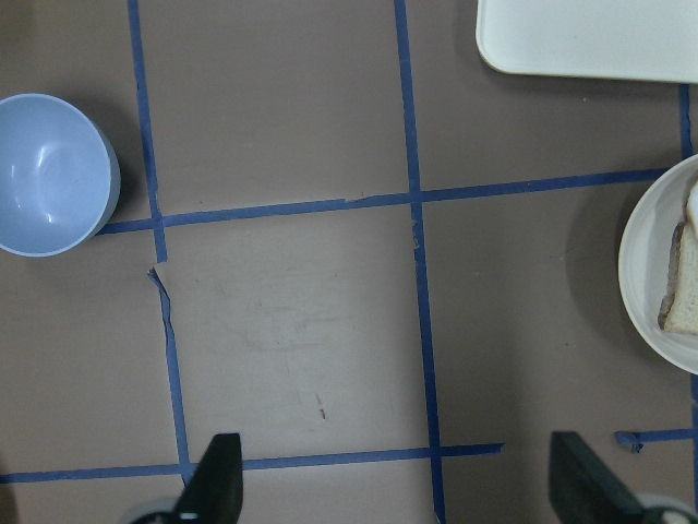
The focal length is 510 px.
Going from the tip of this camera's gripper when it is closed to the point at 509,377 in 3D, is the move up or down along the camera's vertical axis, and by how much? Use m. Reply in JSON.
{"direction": "down", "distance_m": 0.047}

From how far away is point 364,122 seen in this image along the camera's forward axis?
455 millimetres

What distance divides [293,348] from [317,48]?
0.274m

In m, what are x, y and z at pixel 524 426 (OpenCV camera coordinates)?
(0.160, 0.150, 0.469)

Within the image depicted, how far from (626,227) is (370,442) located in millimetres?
297

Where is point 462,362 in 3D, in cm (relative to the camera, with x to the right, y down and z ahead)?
(10.3, 9.1, 46.7)

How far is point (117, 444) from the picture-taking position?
0.488 m

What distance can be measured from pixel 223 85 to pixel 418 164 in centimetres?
19.1

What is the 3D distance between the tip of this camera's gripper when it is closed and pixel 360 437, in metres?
0.334

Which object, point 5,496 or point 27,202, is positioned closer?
point 27,202

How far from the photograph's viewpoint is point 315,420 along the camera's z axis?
0.478m

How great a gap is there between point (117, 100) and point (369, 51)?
234 millimetres

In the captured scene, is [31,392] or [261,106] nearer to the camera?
[261,106]

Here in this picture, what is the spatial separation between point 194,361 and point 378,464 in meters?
0.199

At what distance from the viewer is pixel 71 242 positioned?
17.03 inches

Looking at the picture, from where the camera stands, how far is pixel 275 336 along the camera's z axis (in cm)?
47.3

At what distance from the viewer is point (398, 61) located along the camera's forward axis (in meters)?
0.450

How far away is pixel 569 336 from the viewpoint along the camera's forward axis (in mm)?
461

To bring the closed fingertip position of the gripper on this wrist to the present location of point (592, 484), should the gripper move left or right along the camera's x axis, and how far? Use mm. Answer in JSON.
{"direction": "right", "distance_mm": 44}

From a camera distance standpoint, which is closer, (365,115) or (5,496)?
(365,115)

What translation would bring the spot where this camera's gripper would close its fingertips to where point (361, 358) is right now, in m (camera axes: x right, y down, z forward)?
(-0.003, 0.031, 0.311)

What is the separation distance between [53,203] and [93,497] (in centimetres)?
28.6

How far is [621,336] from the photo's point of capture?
45.9 centimetres

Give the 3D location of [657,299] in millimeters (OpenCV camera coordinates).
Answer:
(269, 31, 445)

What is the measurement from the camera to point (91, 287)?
0.478 metres
